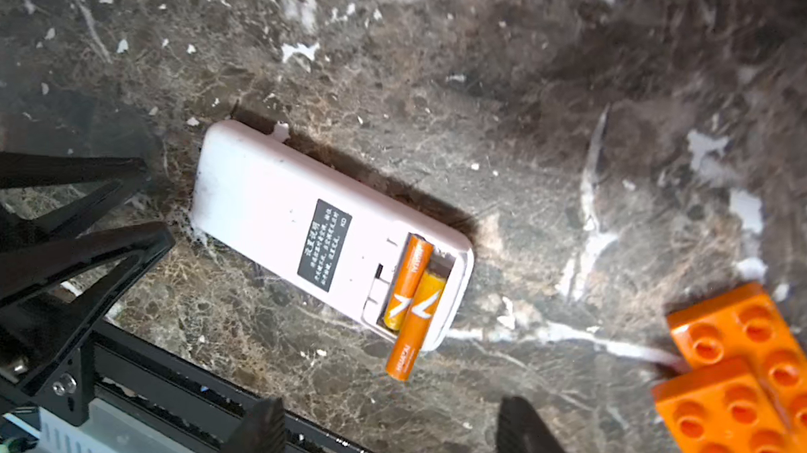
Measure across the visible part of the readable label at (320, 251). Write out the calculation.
Real span ≈ 3.6 cm
Edge pixels: (311, 283), (335, 207)
Apparent span = √((335 − 311)² + (283 − 207)²) = 80 px
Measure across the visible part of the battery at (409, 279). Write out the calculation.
Real span ≈ 4.1 cm
Edge pixels: (392, 330), (423, 239)
Apparent span = √((423 − 392)² + (330 − 239)²) = 96 px
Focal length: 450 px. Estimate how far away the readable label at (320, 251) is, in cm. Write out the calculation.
Distance from the camera = focal length × real span ÷ apparent span = 450 × 3.6 ÷ 80 = 20.2 cm
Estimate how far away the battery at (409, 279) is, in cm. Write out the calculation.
Distance from the camera = focal length × real span ÷ apparent span = 450 × 4.1 ÷ 96 = 19.2 cm
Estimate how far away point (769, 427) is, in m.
0.145
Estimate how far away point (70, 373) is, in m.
0.296
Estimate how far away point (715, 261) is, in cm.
15.9
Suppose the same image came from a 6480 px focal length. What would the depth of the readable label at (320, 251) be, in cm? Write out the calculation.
Distance from the camera = focal length × real span ÷ apparent span = 6480 × 3.6 ÷ 80 = 291.6 cm
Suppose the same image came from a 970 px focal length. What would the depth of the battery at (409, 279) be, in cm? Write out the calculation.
Distance from the camera = focal length × real span ÷ apparent span = 970 × 4.1 ÷ 96 = 41.4 cm
